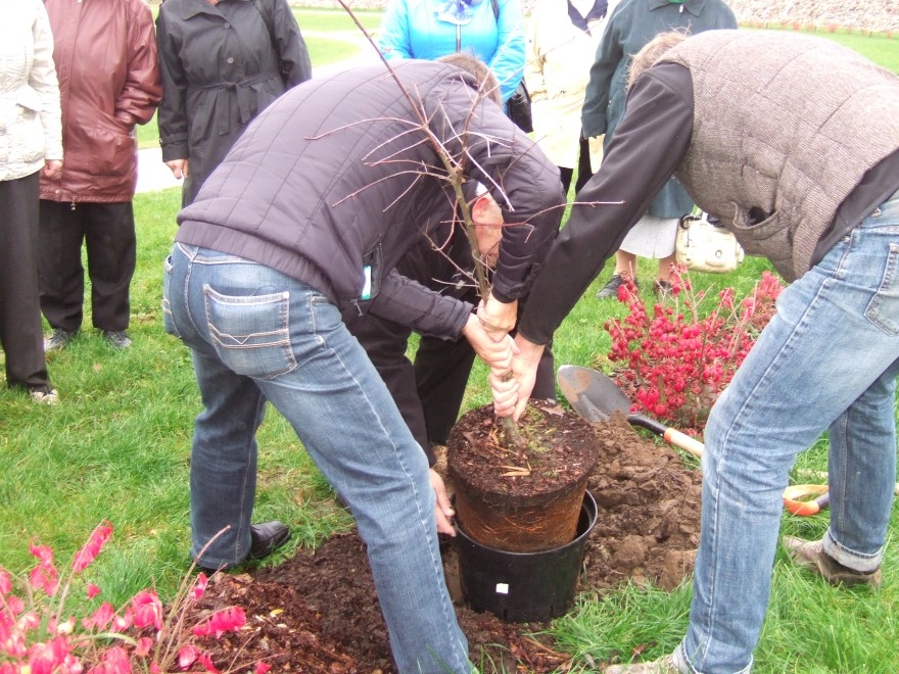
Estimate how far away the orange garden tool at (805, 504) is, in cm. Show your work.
Edge pixels: (783, 500), (828, 500)
Actual span across the line of sight: about 16.1 cm
Span in the image = 828 - 783 = 45 px
Focal length: about 870 px
Depth = focal length * actual span / span in the image = 870 * 16.1 / 45 = 311.3 cm
